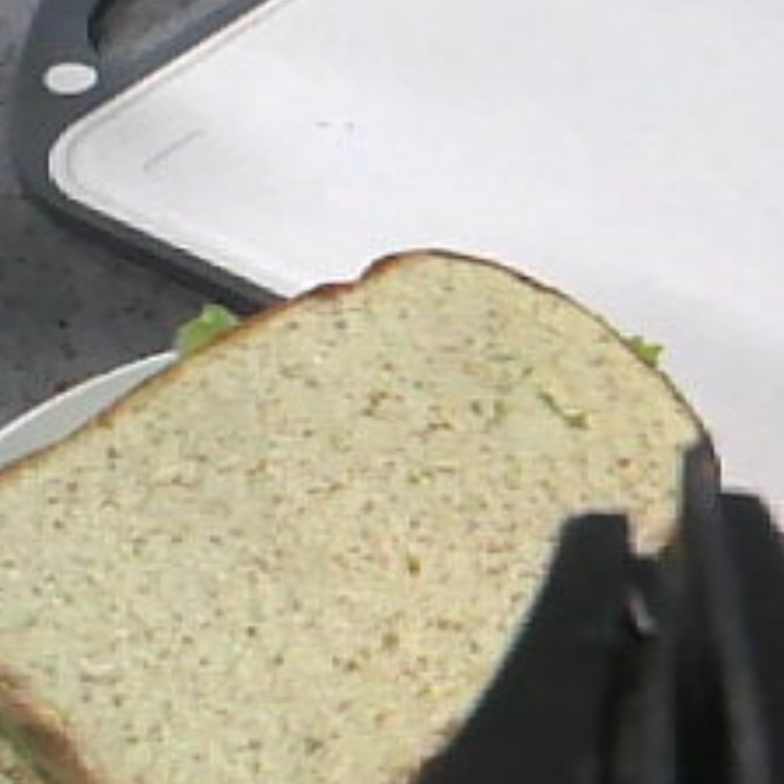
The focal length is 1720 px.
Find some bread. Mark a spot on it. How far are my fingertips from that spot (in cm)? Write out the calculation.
Where the fingertips would meet: pixel (681, 639), depth ≈ 11.7 cm
Bread: pixel (232, 607), depth ≈ 31.8 cm
Forward = object depth - fingertip depth = 31.8 - 11.7 = 20.1 cm
Right of the fingertips ≈ -7.7 cm
Down from the fingertips ≈ 4.9 cm
Distance = √(forward² + right² + down²) = √(20.1² + (-7.7)² + 4.9²) = 22.1 cm
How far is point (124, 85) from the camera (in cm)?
53.5
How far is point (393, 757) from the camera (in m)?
0.298
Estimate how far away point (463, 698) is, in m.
0.307
